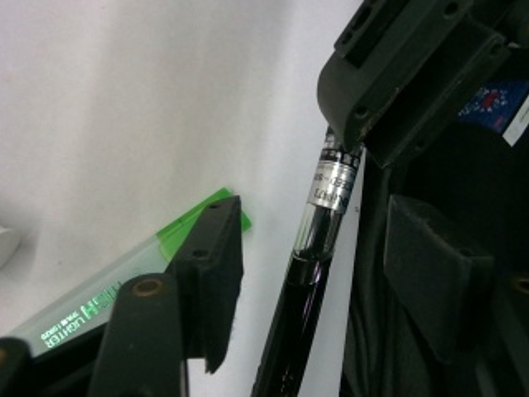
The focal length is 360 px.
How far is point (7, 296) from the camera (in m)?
0.158
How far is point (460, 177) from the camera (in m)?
0.239
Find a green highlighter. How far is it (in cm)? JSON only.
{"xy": [80, 310], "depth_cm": 15.1}
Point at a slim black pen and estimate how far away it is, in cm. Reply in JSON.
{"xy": [295, 323], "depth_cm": 9.6}
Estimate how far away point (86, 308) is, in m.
0.152
